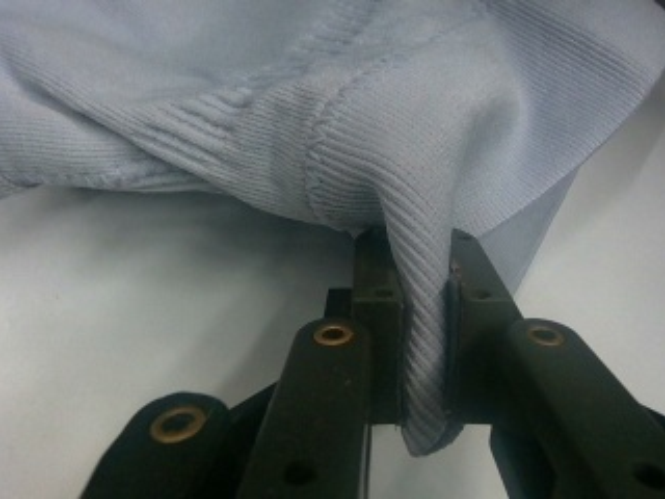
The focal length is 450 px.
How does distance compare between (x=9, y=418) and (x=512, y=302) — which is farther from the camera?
(x=9, y=418)

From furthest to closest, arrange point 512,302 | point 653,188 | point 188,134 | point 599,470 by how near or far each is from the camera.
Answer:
point 653,188
point 188,134
point 512,302
point 599,470

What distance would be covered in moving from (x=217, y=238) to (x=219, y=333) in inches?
1.21

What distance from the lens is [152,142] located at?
0.323 ft

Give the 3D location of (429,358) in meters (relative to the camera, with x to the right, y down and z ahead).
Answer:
(0.018, 0.020, 0.082)

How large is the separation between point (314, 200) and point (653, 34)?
10.6 cm

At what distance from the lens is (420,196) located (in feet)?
0.283

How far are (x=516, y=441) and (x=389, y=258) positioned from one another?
1.60 inches

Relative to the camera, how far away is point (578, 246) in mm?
143

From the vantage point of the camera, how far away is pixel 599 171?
155 mm

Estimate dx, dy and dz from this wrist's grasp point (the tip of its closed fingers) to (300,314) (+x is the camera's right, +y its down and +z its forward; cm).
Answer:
(-2.8, 1.2, 2.2)

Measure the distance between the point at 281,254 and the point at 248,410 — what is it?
77 millimetres

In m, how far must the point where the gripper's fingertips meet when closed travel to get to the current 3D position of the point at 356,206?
0.028

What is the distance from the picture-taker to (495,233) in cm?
13.5

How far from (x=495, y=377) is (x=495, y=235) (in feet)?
0.230

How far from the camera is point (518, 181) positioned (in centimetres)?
12.0

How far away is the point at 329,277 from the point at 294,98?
0.195 ft

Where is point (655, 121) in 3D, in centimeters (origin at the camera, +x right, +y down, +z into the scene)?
(12.6, -5.0, 16.4)

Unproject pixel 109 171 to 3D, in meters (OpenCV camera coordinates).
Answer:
(-0.048, -0.017, 0.102)

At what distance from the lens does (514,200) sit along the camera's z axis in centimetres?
12.0

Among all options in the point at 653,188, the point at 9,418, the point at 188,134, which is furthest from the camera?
the point at 653,188

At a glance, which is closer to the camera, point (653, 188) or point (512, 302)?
point (512, 302)

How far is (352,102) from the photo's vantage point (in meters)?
0.090

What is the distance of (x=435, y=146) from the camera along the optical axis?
0.090m

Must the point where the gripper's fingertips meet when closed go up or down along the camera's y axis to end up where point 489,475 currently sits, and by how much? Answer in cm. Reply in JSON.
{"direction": "down", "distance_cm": 5.2}

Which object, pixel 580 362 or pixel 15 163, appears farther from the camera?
pixel 15 163

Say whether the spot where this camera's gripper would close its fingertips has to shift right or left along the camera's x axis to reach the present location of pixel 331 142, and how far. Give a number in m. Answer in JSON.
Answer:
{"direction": "left", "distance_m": 0.019}
